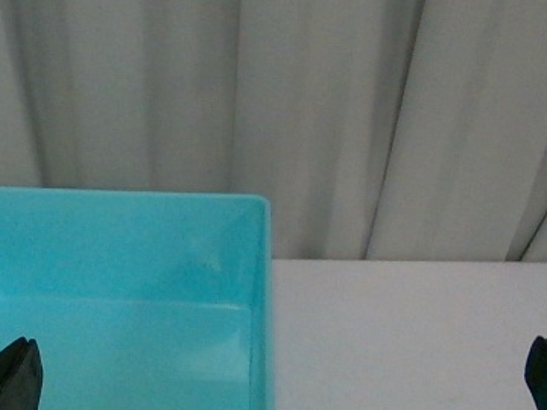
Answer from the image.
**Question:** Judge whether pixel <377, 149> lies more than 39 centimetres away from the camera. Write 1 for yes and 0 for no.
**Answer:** 1

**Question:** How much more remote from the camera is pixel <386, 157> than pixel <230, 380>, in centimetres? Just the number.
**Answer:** 8.3

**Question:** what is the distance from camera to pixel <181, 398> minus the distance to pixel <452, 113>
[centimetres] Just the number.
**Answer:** -6.8

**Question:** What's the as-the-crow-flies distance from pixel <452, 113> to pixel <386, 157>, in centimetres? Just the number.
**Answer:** 6.2

